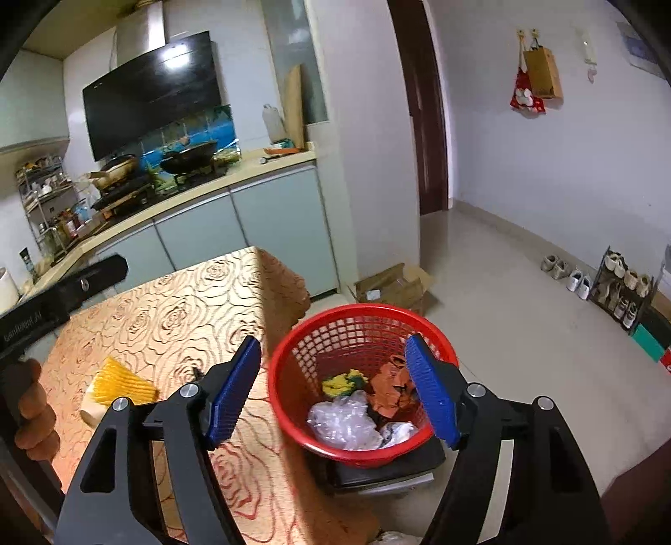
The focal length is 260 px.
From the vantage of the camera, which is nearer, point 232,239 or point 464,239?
point 232,239

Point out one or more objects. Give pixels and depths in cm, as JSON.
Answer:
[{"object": "yellow-green wad", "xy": [344, 381], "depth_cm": 33.7}, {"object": "dark stool", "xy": [389, 465], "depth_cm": 30.4}, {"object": "cardboard box", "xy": [394, 285], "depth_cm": 103.5}, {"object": "red basket", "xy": [294, 361], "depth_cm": 30.4}]

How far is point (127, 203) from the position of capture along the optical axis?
915mm

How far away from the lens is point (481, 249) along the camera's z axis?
1560mm

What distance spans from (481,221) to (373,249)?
142.1cm

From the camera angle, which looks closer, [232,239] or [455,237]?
[232,239]

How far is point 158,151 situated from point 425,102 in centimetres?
194.4

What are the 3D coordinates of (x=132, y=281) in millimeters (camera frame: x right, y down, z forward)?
(-940, 29, 940)

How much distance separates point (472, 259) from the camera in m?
1.487

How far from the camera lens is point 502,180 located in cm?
155.3

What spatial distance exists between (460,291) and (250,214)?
112.1 cm

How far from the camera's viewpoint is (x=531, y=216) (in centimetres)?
141.7

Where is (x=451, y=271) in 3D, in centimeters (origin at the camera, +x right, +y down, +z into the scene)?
(70.7, -2.4, 143.0)

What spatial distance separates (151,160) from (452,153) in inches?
90.45

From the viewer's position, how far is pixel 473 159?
5.705ft

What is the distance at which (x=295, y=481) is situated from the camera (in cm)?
16.7

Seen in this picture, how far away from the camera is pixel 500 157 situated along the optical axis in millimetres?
1469

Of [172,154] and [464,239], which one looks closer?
[172,154]
